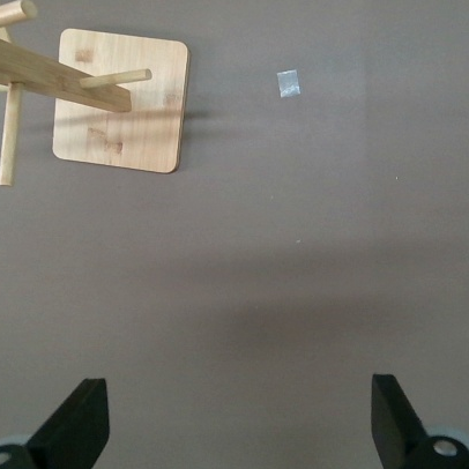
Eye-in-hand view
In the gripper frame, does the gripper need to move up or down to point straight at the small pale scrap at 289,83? up
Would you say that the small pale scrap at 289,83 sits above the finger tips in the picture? yes
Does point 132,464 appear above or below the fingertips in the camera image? below
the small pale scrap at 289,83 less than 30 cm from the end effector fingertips no
